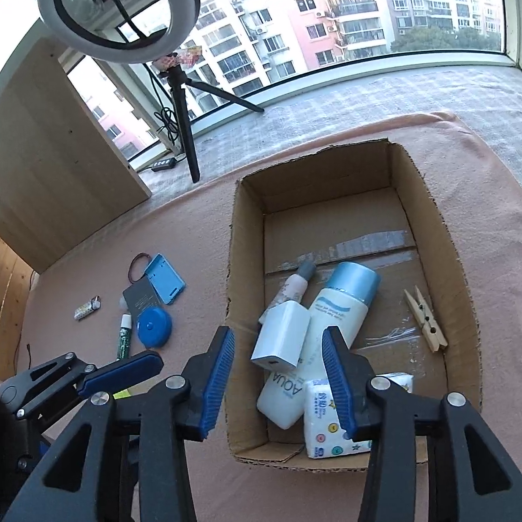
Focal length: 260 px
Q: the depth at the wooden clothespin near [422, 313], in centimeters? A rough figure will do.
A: ~18 cm
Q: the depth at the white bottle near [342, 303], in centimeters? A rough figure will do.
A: ~19 cm
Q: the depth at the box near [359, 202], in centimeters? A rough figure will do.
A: ~26 cm
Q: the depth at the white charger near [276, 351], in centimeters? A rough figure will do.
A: ~18 cm
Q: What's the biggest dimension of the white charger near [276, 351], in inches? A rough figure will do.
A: ~2 in
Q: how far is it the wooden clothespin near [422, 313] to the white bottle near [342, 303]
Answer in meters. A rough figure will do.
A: ~0.07 m
